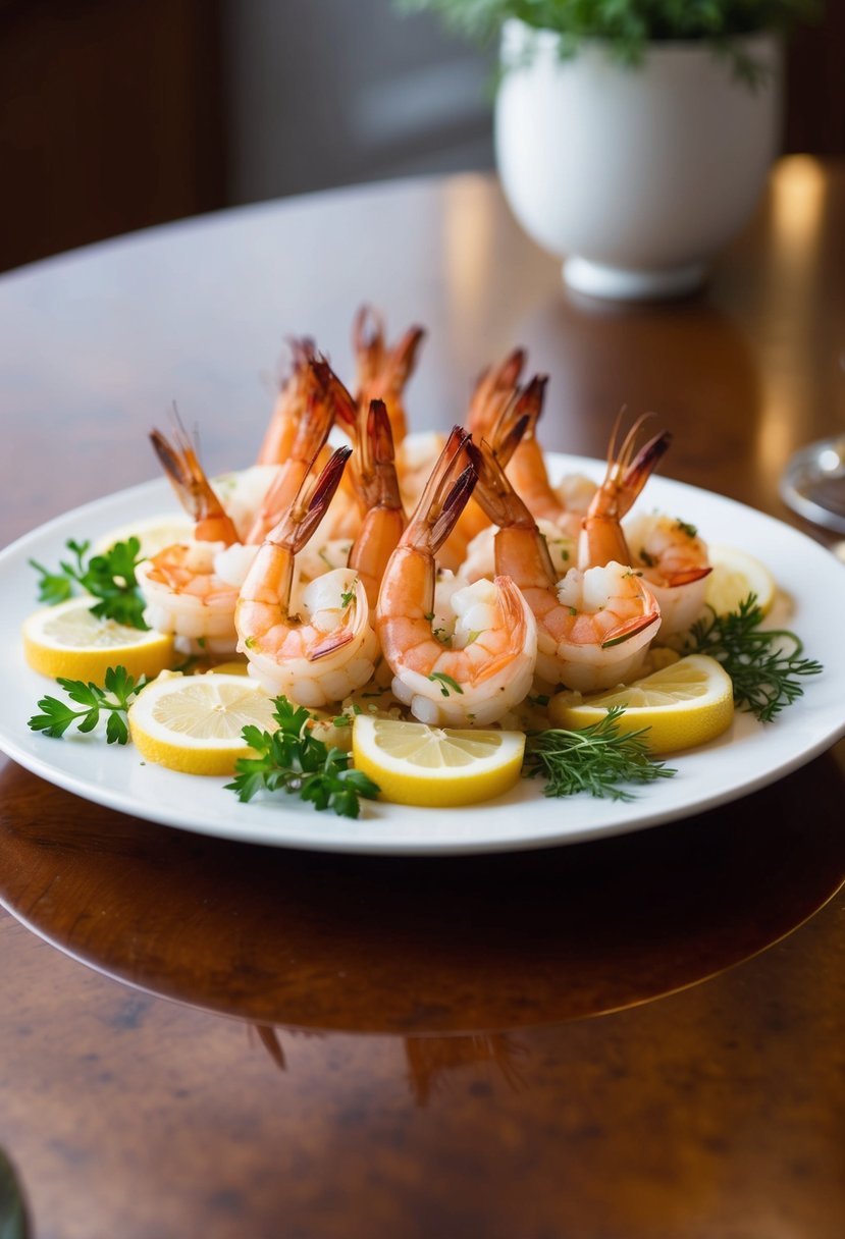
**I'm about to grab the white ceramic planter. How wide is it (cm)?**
Approx. 13 centimetres.

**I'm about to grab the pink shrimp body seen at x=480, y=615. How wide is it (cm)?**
Approx. 4 centimetres.

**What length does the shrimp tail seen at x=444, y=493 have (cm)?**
Approx. 4 centimetres.

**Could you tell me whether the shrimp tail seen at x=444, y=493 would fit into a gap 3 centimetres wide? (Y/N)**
Y.

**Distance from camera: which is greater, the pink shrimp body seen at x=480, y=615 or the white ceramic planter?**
The white ceramic planter.

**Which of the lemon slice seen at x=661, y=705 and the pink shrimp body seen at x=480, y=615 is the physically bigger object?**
The pink shrimp body.

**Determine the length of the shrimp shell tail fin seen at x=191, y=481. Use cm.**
Approx. 4 centimetres.

